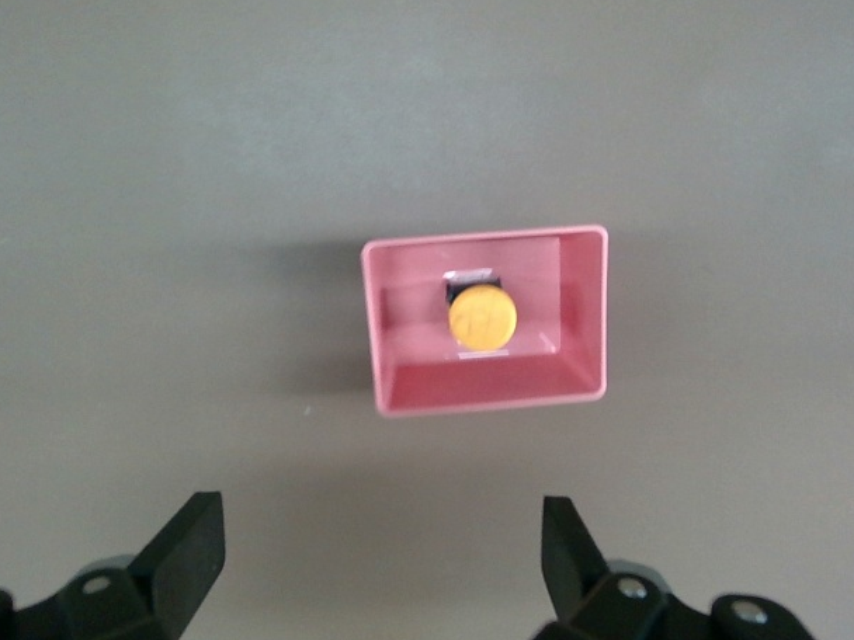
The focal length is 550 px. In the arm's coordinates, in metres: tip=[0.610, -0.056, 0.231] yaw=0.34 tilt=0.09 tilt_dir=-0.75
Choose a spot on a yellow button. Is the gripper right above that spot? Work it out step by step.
Yellow button: pixel (479, 317)
Where the gripper would land: (391, 330)
Gap right in the picture ≈ 0.052 m
Gap up in the picture ≈ 0.025 m
Picture right, in the arm's axes = (cos(yaw), sin(yaw)) = (cos(0.34), sin(0.34)) = (0.943, 0.333)
Picture up, in the arm's axes = (-sin(yaw), cos(yaw)) = (-0.333, 0.943)
Move = gap right × picture right + gap up × picture up = 0.052 × (0.943, 0.333) + 0.025 × (-0.333, 0.943) = (0.041, 0.041) m
Goal = tip + move = (0.610, -0.056) + (0.041, 0.041) = (0.651, -0.015) m
Distance to move = √(0.041² + 0.041²) = 0.058 m
Lined up (within 0.02 m)? 0.058 ≥ 0.02, so no
